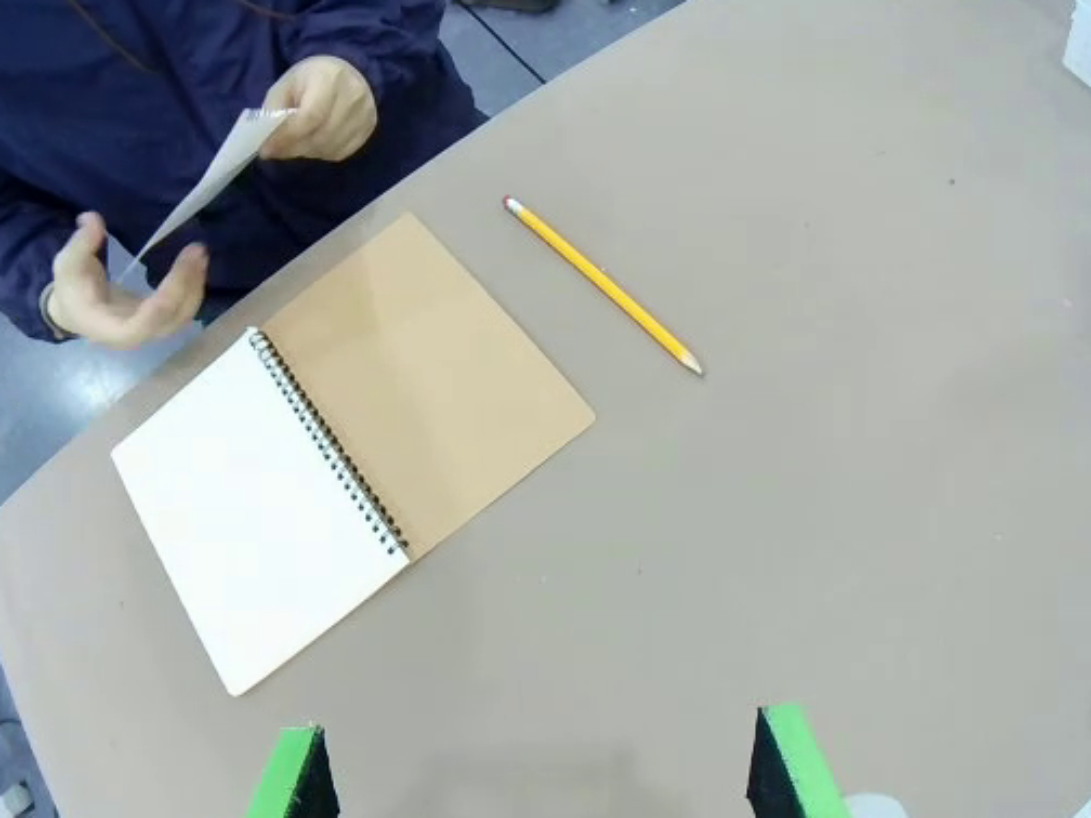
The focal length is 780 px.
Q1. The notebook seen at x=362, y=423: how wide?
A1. 28.1 cm wide.

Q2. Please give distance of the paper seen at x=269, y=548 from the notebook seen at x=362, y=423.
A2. Looks like 9.9 cm.

